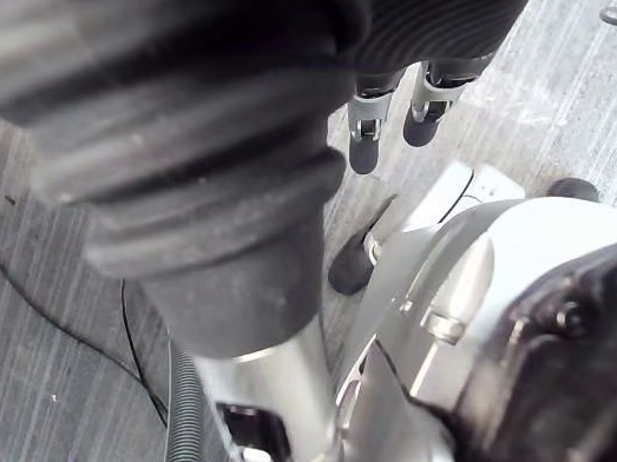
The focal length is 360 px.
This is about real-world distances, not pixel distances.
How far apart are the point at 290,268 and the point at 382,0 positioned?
0.058 meters

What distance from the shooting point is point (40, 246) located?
0.692 meters

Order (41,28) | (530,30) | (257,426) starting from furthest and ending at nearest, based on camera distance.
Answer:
(530,30) > (257,426) > (41,28)

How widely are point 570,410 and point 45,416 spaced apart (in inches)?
39.03

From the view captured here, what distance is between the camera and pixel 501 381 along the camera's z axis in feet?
0.356

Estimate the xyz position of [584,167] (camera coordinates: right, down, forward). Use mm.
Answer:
(448, -103, 622)

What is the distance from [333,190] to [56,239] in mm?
811

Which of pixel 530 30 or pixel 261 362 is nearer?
pixel 261 362

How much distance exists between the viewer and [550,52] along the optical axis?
1.962ft

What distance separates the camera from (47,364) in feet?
2.396

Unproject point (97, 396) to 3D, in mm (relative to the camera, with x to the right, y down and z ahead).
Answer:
(-450, 354, 735)

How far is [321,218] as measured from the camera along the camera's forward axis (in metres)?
0.062

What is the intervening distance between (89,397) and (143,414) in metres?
0.125

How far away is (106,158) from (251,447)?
0.055 metres

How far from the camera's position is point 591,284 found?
0.348ft

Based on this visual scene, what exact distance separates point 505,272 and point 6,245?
35.24 inches

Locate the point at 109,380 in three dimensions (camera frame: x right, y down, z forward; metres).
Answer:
(-0.419, 0.315, 0.727)

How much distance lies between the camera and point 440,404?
11.6 centimetres

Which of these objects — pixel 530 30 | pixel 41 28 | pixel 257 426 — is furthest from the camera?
pixel 530 30

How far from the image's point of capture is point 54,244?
68.9 centimetres

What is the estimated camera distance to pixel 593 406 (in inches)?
3.54

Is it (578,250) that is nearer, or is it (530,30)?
(578,250)

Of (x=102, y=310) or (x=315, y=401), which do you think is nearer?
(x=315, y=401)
